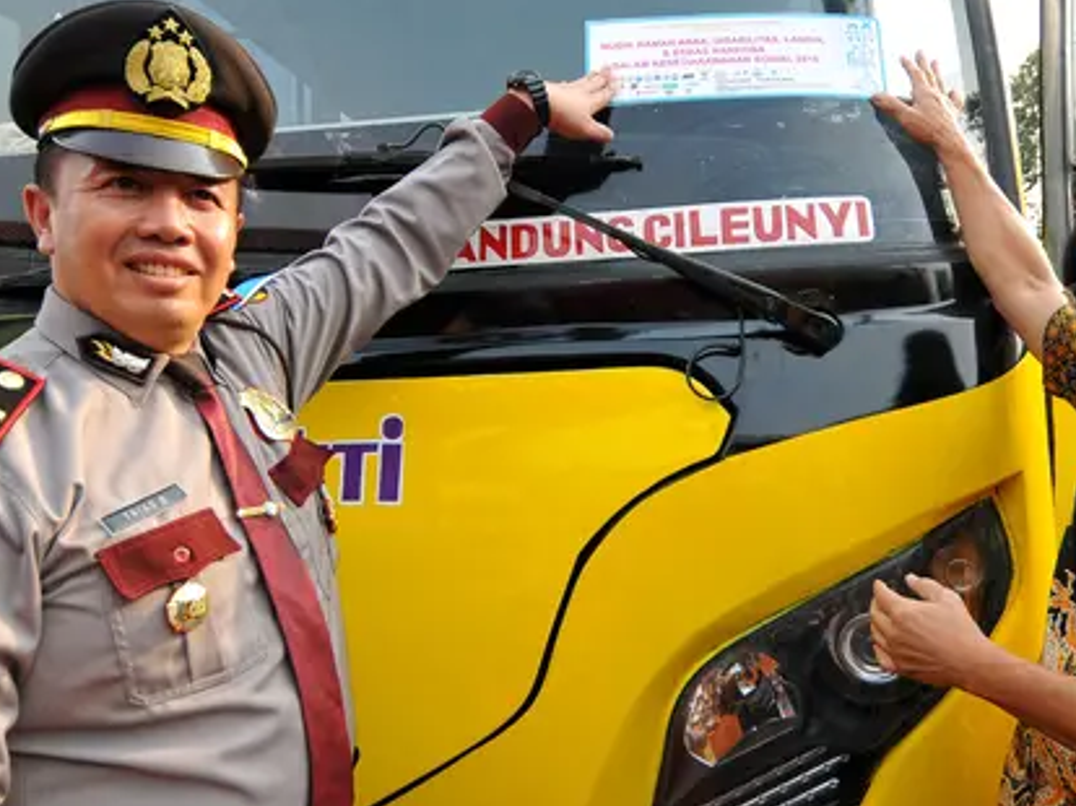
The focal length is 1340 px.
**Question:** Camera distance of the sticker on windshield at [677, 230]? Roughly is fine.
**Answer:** ~1.4 metres.

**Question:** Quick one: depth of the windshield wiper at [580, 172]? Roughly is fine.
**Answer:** ~1.4 metres.

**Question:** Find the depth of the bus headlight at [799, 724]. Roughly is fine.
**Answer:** ~1.3 metres.

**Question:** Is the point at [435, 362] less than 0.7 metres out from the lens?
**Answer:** No.

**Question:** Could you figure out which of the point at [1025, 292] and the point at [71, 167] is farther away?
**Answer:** The point at [1025, 292].

